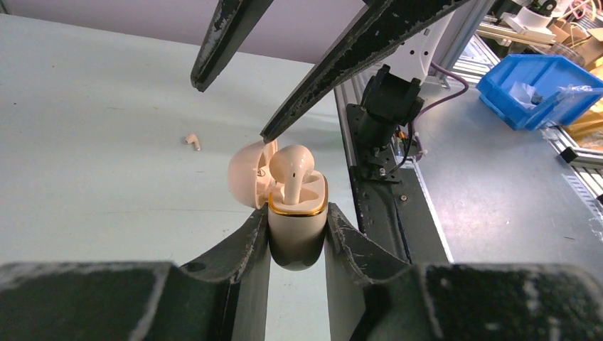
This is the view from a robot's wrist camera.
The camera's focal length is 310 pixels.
Query: Give me the range from the camera to the point at (154, 45).
Result: 64.5 centimeters
Query: Distance of the point at (491, 259) from the lens?
Result: 44.5 centimeters
Query: is the point at (311, 193) more distant from the lens than the point at (319, 28)
(Y/N)
Result: N
Query: Measure how far the point at (154, 45) and the point at (82, 188) are from each other.
Result: 38.6 centimeters
Query: please estimate depth for the point at (325, 288)
Result: 37.1 centimeters
Query: The point at (311, 193) to the point at (325, 288), how far?
Result: 28.8 centimeters
Query: what is distance between the point at (491, 259) and the point at (116, 59)
Result: 73.9 centimeters
Query: Need to know if the point at (116, 59) is further from the camera than the point at (82, 188). (Y/N)
Result: Y
